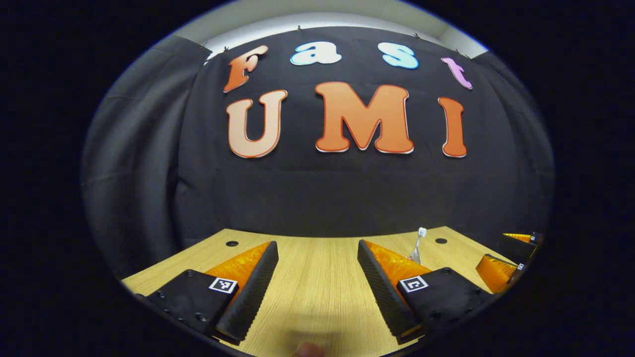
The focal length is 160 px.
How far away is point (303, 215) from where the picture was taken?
0.499 meters

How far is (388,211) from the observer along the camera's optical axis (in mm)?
465

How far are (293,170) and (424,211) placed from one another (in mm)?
473

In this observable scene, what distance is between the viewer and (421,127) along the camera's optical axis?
418 mm

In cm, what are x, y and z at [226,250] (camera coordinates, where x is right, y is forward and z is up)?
(-30.1, 42.3, -25.7)

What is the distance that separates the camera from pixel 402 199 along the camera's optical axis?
45.2cm

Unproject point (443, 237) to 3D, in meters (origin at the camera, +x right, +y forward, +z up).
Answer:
(0.477, 0.424, -0.233)

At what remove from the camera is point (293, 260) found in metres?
0.409

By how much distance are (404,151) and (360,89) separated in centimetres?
26.9

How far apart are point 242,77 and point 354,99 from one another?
1.468 feet

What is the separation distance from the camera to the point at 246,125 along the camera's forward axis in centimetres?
46.5

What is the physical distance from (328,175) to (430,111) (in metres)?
0.462

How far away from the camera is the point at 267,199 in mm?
501

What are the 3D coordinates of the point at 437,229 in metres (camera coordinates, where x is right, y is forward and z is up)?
(0.484, 0.479, -0.212)

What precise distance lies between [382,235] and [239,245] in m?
0.496

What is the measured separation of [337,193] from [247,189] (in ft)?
0.974

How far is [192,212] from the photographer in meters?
0.524

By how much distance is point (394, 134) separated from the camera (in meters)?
0.422
